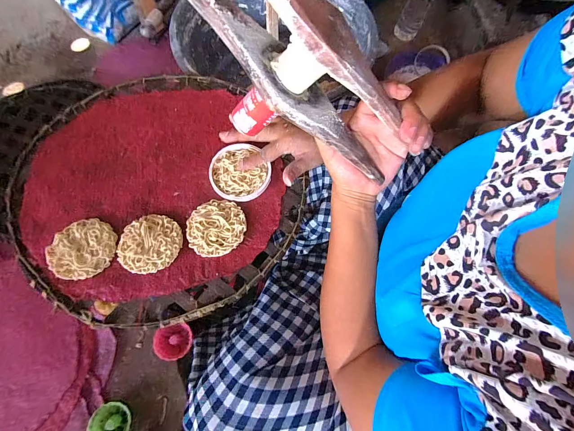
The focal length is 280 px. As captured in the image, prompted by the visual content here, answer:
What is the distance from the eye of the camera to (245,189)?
39.3 cm

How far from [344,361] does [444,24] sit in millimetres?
981

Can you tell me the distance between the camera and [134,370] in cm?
48.9

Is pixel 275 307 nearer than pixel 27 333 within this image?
Yes

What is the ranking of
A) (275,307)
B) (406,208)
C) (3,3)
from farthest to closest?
(3,3) → (275,307) → (406,208)

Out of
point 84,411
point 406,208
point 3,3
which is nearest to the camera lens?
point 406,208

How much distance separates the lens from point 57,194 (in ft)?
1.225

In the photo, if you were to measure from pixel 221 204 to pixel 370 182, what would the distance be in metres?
0.199

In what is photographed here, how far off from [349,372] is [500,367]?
0.566 feet

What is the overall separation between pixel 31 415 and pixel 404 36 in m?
1.204

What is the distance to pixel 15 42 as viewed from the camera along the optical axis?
27.22 inches

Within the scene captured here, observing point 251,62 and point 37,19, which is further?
point 37,19

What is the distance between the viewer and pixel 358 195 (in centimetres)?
31.4

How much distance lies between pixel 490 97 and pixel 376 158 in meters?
0.176

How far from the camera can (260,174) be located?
39.9 cm

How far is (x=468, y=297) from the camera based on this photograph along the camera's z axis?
0.204 m

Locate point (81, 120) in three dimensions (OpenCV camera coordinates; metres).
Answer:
(-0.307, -0.141, 0.418)

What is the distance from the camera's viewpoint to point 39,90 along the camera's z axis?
652mm

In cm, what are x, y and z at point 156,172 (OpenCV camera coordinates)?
(-18.8, -6.3, 40.3)

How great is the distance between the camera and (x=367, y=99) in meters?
0.236

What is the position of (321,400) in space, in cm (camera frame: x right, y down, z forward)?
(3.9, 20.9, 31.8)

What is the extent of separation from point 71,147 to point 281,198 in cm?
30.5

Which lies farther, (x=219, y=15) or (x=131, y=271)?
(x=131, y=271)
